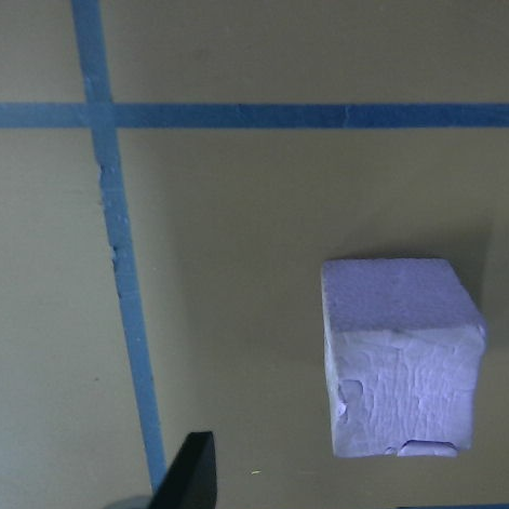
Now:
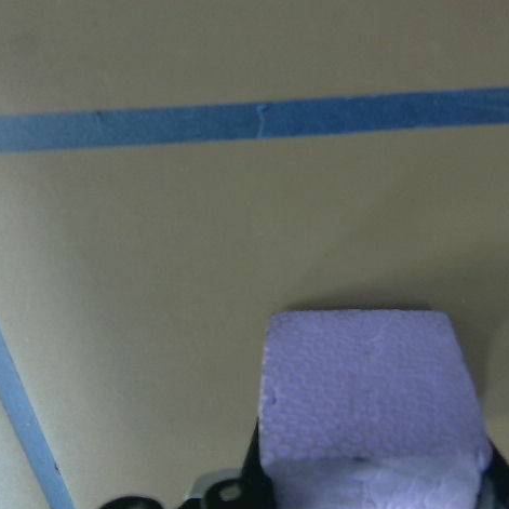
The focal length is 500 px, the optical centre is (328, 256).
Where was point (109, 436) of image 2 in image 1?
[199, 353]
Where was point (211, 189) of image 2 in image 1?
[306, 162]
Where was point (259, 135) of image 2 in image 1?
[344, 126]
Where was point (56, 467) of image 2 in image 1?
[152, 379]
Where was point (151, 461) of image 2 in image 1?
[227, 377]
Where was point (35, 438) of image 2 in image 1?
[141, 352]
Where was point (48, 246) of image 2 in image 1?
[184, 197]
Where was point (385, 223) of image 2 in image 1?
[422, 193]
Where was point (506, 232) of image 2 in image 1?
[504, 205]
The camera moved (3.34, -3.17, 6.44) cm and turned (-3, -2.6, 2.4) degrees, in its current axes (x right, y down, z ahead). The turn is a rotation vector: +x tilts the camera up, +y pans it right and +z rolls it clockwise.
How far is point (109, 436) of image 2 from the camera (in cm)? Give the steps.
In image 1: (199, 353)
Lens distortion: small
With the camera's turn undone = (199, 353) rotated by (3, 2.6, -2.4) degrees = (228, 330)
Disparity in x = 228 − 109 = 119 px
Pixels from centre = 228 − 328 = -100 px
Depth = (focal length × move right − pixels from centre × move ahead) / disparity = (500 × 3.34 − (-100) × 6.44) / 119 = (1670 − (-644)) / 119 = 2314 / 119 = 19.4 cm
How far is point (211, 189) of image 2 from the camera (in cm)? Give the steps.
In image 1: (306, 162)
Lens distortion: small
With the camera's turn undone = (306, 162) rotated by (3, 2.6, -2.4) degrees = (324, 135)
Disparity in x = 324 − 211 = 113 px
Pixels from centre = 324 − 328 = -4 px
Depth = (focal length × move right − pixels from centre × move ahead) / disparity = (500 × 3.34 − (-4) × 6.44) / 113 = (1670 − (-25.76)) / 113 = 1695.76 / 113 = 15.0 cm
